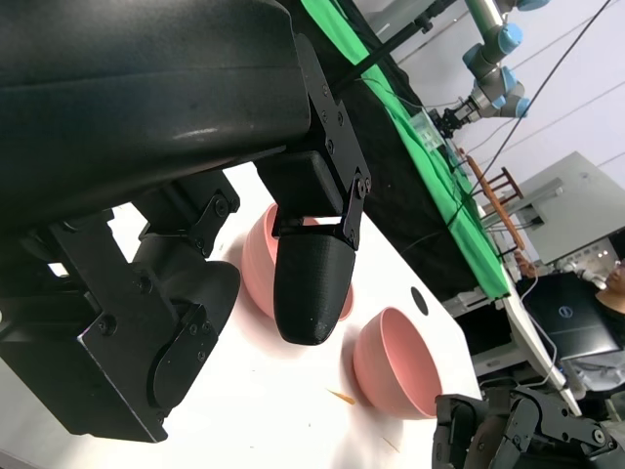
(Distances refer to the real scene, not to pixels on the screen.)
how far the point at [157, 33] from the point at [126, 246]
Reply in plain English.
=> The point at [157, 33] and the point at [126, 246] are 22.3 centimetres apart.
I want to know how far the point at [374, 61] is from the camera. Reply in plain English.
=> In this image, the depth of the point at [374, 61] is roughly 88.6 centimetres.
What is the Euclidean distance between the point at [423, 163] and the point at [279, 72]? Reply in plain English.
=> In the real scene, the point at [423, 163] and the point at [279, 72] are separated by 102.0 centimetres, point to point.
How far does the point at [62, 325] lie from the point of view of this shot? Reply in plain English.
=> From where the picture was taken, the point at [62, 325] is about 7.6 centimetres away.
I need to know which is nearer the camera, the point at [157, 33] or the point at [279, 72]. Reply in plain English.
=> Of the point at [157, 33] and the point at [279, 72], nearest the camera position is the point at [157, 33].
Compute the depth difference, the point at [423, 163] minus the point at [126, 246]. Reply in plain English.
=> The distance from the camera to the point at [423, 163] exceeds that to the point at [126, 246] by 79.4 centimetres.
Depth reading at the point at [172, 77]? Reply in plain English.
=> Looking through the camera, the point at [172, 77] is about 6.5 centimetres away.
